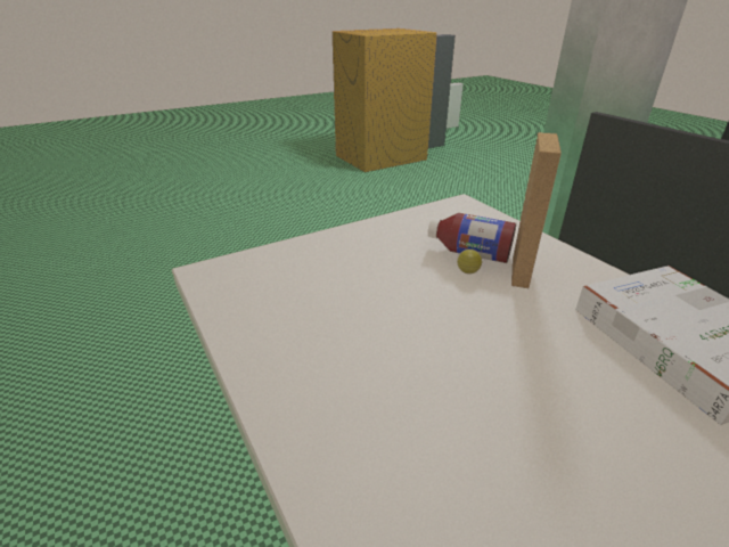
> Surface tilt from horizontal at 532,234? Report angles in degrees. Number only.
90
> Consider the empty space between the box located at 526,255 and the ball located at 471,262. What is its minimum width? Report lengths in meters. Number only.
0.042
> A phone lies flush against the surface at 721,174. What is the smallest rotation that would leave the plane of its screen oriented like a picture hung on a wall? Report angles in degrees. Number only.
0
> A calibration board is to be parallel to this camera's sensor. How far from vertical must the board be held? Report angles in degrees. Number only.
32
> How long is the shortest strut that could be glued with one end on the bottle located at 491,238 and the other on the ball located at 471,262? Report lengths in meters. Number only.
0.009
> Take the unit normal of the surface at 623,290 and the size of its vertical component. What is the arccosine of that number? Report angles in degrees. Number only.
0
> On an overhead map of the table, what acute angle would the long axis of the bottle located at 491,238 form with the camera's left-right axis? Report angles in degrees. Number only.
25
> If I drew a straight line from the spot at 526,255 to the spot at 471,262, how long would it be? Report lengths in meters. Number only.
0.072
